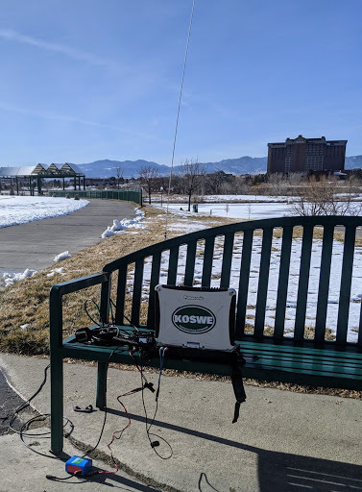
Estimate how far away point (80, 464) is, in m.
2.06
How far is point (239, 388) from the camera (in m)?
2.00
